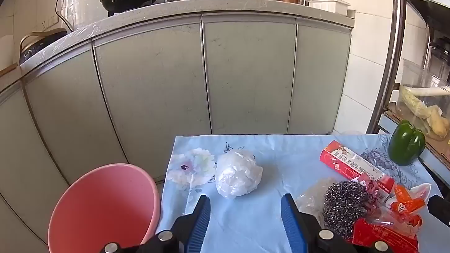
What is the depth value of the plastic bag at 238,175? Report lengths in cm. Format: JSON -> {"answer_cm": 23.3}
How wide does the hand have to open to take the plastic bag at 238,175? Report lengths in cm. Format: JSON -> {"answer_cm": 6.2}
